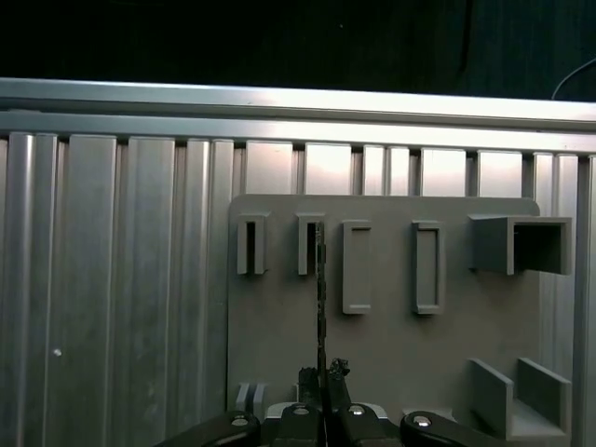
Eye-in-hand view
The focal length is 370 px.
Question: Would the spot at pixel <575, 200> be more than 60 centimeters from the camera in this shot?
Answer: Nope

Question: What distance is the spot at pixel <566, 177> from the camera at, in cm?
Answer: 25.2 centimeters.

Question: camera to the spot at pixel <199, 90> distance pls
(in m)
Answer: The spot at pixel <199, 90> sits about 0.245 meters away.

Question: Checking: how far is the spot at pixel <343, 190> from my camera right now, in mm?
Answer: Looks like 247 millimeters.

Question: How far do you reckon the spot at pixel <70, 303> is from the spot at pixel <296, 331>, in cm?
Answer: Estimated: 15.1 centimeters.

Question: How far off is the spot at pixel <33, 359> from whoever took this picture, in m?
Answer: Roughly 0.242 meters from the viewpoint.

